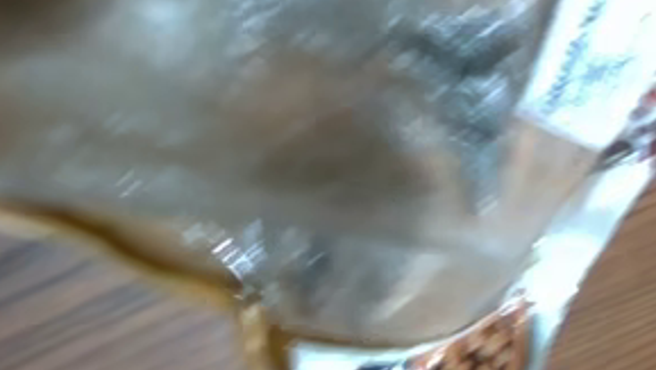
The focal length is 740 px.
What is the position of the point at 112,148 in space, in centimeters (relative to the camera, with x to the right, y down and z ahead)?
(-3.5, -0.6, 13.0)

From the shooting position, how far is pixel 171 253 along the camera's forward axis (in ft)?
0.49

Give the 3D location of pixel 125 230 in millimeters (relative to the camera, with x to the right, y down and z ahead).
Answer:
(-35, 8, 142)

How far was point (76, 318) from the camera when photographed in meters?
0.15

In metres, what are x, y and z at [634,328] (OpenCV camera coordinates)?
(0.101, 0.048, 0.233)

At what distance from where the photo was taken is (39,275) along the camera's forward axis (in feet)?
0.47

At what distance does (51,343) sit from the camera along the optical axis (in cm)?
15.7

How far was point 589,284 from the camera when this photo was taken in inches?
8.08

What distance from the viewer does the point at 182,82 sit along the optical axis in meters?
0.12

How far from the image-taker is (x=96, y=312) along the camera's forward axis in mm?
155

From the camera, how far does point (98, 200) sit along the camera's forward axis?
0.14 metres

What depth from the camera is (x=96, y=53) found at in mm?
117
